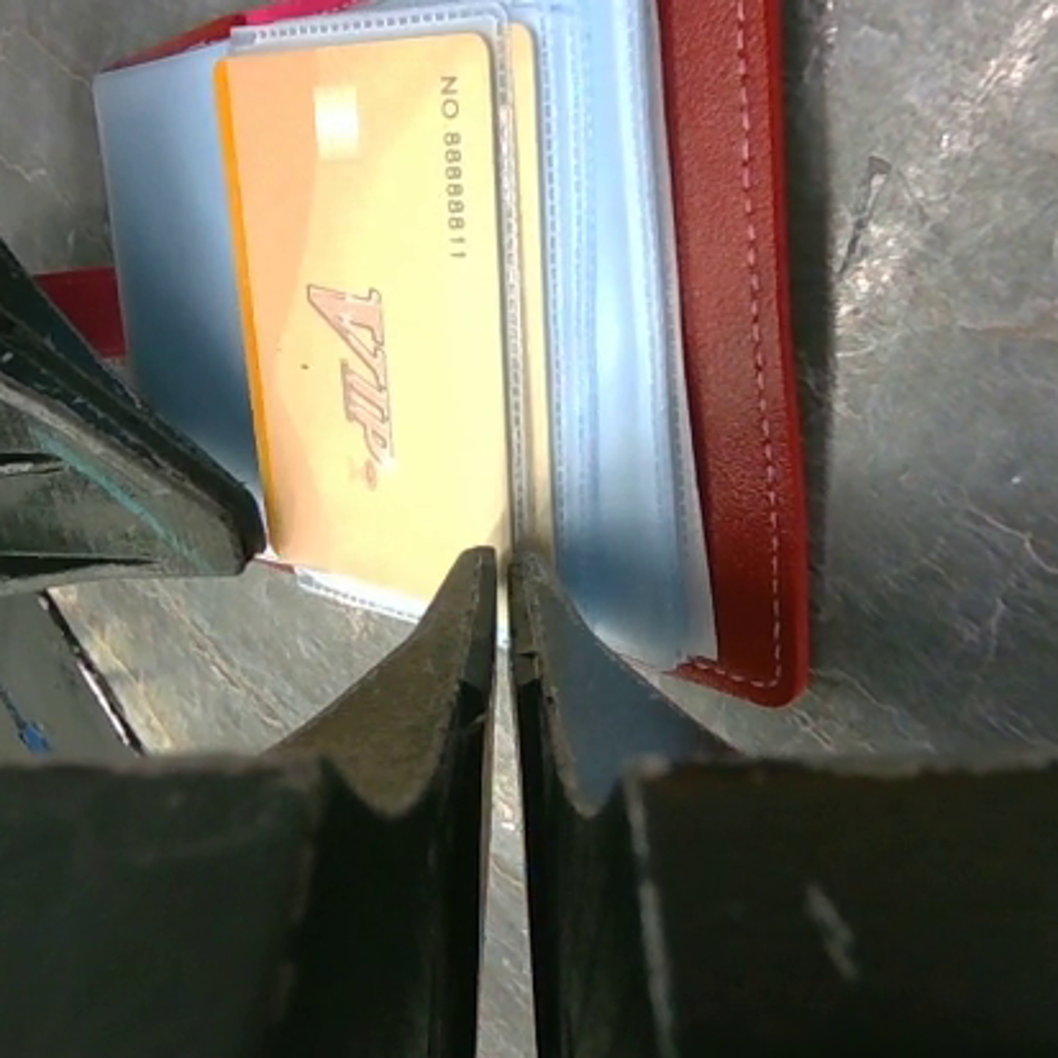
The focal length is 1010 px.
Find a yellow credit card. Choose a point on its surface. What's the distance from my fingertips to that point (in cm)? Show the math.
Where the fingertips would meet: at (501, 573), depth ~ 14.9 cm
Yellow credit card: at (362, 142), depth ~ 14.6 cm
Forward = object depth - fingertip depth = 14.6 - 14.9 = -0.3 cm
Right of the fingertips ~ -2.0 cm
Down from the fingertips ~ -6.3 cm
Distance = sqrt(forward**2 + right**2 + down**2) = sqrt((-0.3)**2 + (-2.0)**2 + (-6.3)**2) = 6.6 cm
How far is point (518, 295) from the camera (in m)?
0.14
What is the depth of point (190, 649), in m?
0.25
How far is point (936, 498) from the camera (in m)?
0.11
